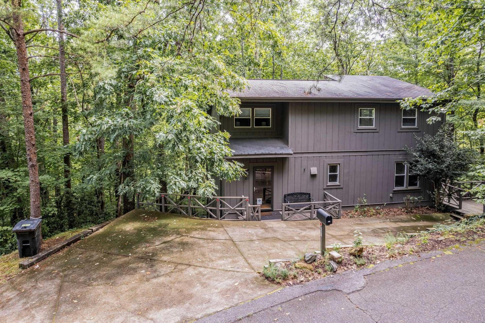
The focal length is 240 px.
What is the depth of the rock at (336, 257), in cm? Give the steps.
Endpoints: (328, 252), (341, 260)
Physical size ≈ 26.8 cm
Size in pixels = √((341 - 328)² + (260 - 252)²) = 15 px
Distance = focal length × physical size / size in pixels = 240 × 26.8 / 15 = 428.8 cm
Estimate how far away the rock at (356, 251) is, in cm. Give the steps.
Endpoints: (349, 253), (363, 249)
Physical size ≈ 27.8 cm
Size in pixels = √((363 - 349)² + (253 - 249)²) = 15 px
Distance = focal length × physical size / size in pixels = 240 × 27.8 / 15 = 444.8 cm
